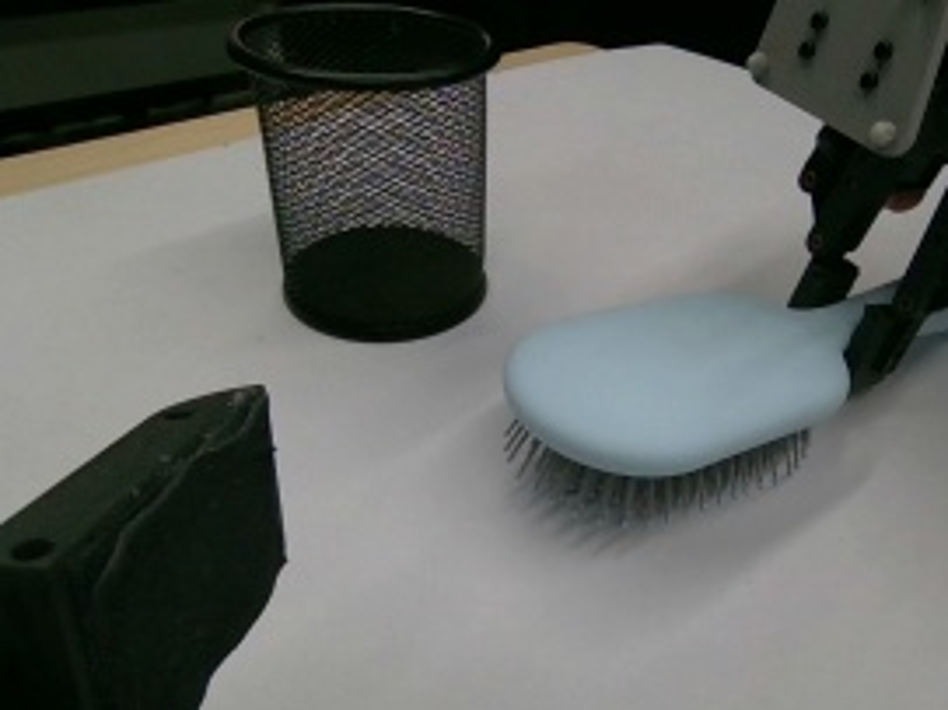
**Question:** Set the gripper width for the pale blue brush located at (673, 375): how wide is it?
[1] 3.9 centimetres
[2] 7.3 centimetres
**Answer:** 2

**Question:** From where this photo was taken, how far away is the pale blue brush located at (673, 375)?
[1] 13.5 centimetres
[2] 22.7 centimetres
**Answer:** 2

